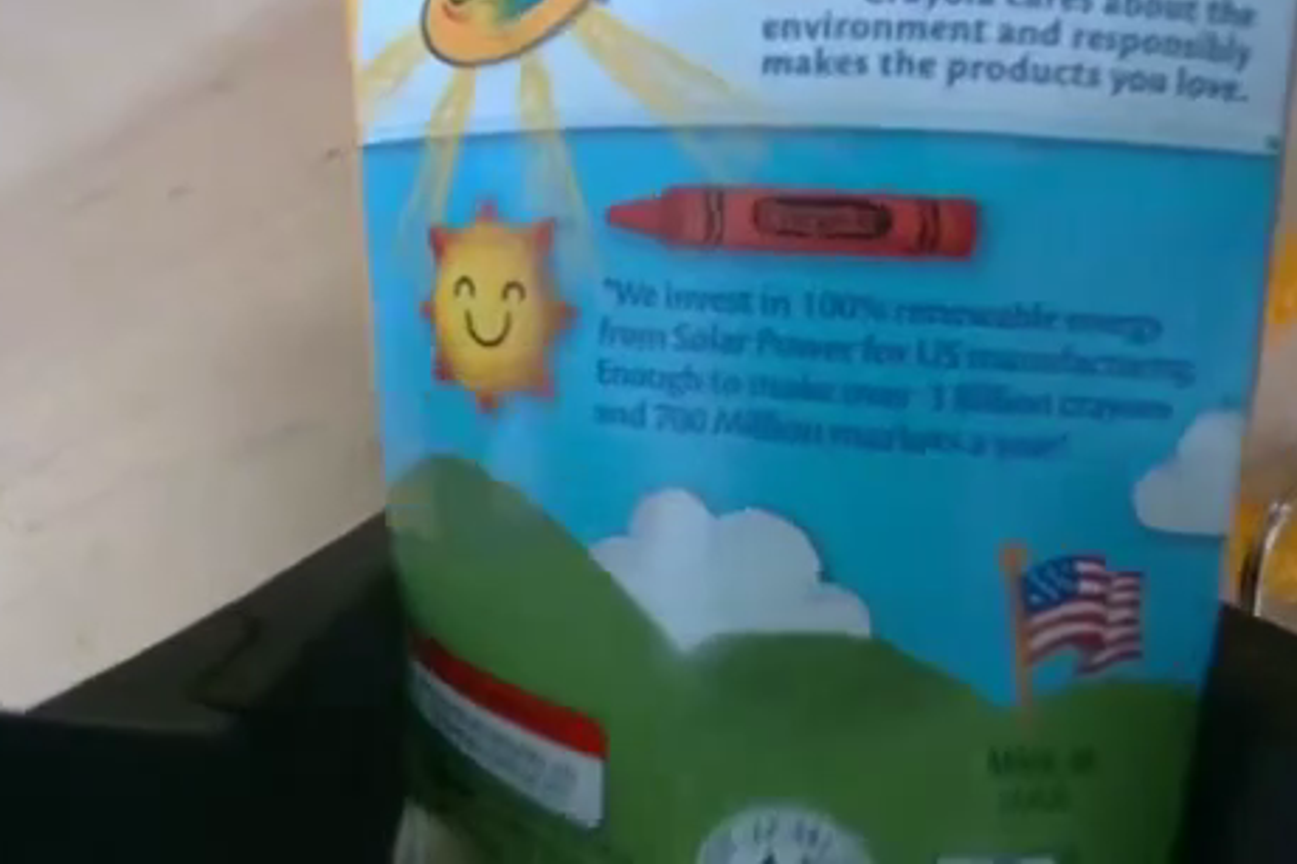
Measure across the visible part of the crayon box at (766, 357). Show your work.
Actual size ~ 6.4 cm
Edge pixels: (375, 357), (1256, 357)
Apparent size = 1256 - 375 = 881 px
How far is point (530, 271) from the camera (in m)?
0.07
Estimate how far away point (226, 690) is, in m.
0.06
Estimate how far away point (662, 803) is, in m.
0.07
